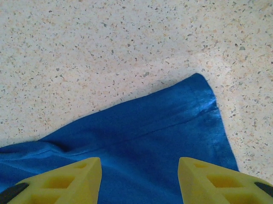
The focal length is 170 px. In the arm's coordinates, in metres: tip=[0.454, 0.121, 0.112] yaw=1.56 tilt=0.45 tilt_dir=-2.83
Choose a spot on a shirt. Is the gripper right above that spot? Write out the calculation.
Shirt: pixel (170, 131)
Where the gripper would land: (152, 131)
Gap right in the image: about 0.021 m
Gap up in the image: about -0.001 m
Image right, in the arm's axes = (cos(yaw), sin(yaw)) = (cos(1.56), sin(1.56)) = (0.011, 1.000)
Image up, in the arm's axes = (-sin(yaw), cos(yaw)) = (-1.000, 0.011)
Move = gap right * image right + gap up * image up = 0.021 * (0.011, 1.000) + (-0.001) * (-1.000, 0.011) = (0.001, 0.021) m
Goal = tip + move = (0.454, 0.121) + (0.001, 0.021) = (0.455, 0.142) m
Length of the move = sqrt(0.001^2 + 0.021^2) = 0.021 m
Lined up (within 0.02 m)? 0.021 >= 0.02, so no
